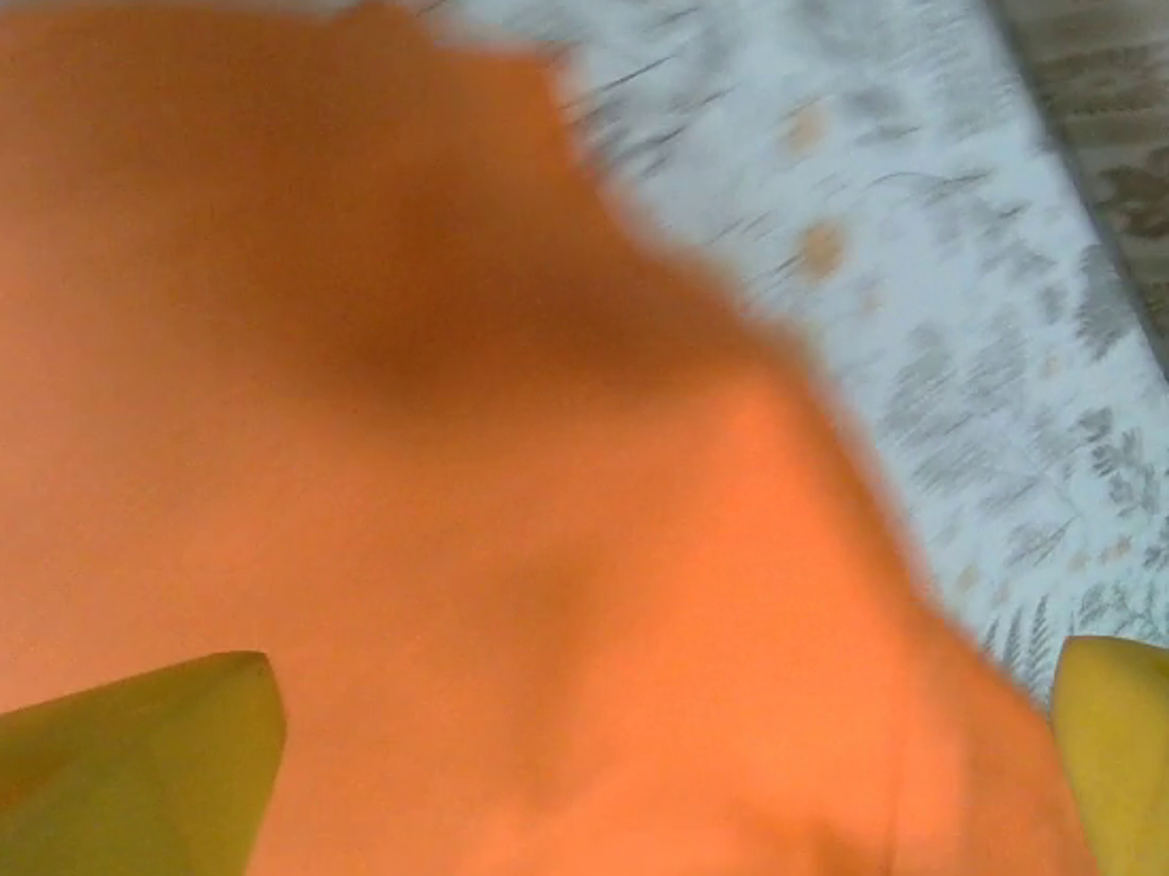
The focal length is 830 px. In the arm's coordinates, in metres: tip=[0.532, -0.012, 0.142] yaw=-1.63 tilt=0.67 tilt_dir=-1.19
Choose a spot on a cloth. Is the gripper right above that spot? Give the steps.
Cloth: at (332, 390)
Going straight down, the gripper lands at: (359, 462)
Offset right in the picture: about -0.004 m
Offset up in the picture: about 0.017 m
Picture right, in the arm's axes = (cos(yaw), sin(yaw)) = (cos(-1.63), sin(-1.63)) = (-0.059, -0.998)
Picture up, in the arm's axes = (-sin(yaw), cos(yaw)) = (0.998, -0.059)
Move = offset right * picture right + offset up * picture up = -0.004 * (-0.059, -0.998) + 0.017 * (0.998, -0.059) = (0.017, 0.003) m
New position = tip + move = (0.532, -0.012) + (0.017, 0.003) = (0.549, -0.009) m
Length of the move = sqrt(0.017^2 + 0.003^2) = 0.017 m
Lined up (within 0.02 m)? 0.017 < 0.02, so yes
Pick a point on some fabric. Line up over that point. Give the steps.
Fabric: at (800, 94)
Going straight down, the gripper lands at: (359, 462)
Offset right in the picture: about 0.135 m
Offset up in the picture: about 0.089 m
Picture right, in the arm's axes = (cos(yaw), sin(yaw)) = (cos(-1.63), sin(-1.63)) = (-0.059, -0.998)
Picture up, in the arm's axes = (-sin(yaw), cos(yaw)) = (0.998, -0.059)
Move = offset right * picture right + offset up * picture up = 0.135 * (-0.059, -0.998) + 0.089 * (0.998, -0.059) = (0.081, -0.140) m
New position = tip + move = (0.532, -0.012) + (0.081, -0.140) = (0.613, -0.152) m
Length of the move = sqrt(0.081^2 + (-0.140)^2) = 0.162 m
Lined up already (within 0.02 m)? 0.162 >= 0.02, so no
